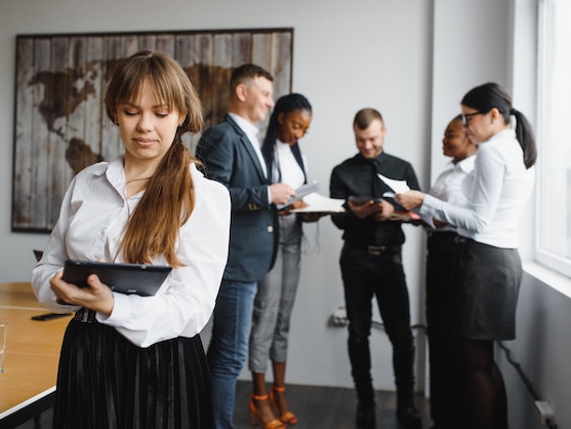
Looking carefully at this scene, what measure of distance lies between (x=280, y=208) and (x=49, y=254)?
4.70 ft

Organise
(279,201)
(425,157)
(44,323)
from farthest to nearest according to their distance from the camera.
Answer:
(425,157) > (279,201) > (44,323)

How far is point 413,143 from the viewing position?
3614 mm

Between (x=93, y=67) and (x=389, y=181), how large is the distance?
2347mm

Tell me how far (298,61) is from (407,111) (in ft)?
2.47

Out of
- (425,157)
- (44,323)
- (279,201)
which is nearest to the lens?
(44,323)

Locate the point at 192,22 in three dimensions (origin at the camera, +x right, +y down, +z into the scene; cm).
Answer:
(-61, -125, 386)

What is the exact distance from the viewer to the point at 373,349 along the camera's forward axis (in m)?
3.69

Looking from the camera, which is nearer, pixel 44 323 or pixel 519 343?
pixel 44 323

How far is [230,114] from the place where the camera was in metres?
2.68

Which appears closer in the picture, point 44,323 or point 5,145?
point 44,323

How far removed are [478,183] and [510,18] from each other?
159cm

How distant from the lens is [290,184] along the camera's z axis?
3.06 metres

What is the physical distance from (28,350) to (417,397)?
2.45 meters

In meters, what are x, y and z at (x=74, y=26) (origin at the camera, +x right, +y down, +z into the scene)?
(-1.42, -1.27, 4.03)

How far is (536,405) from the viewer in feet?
7.71

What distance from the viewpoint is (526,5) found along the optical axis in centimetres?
322

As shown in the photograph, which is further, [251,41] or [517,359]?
[251,41]

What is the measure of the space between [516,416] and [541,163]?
129 cm

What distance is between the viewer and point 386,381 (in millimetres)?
3673

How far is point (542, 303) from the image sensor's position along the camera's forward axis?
8.07 ft

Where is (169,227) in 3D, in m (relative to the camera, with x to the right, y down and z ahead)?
(-0.25, 0.03, 1.26)

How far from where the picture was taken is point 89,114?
157 inches
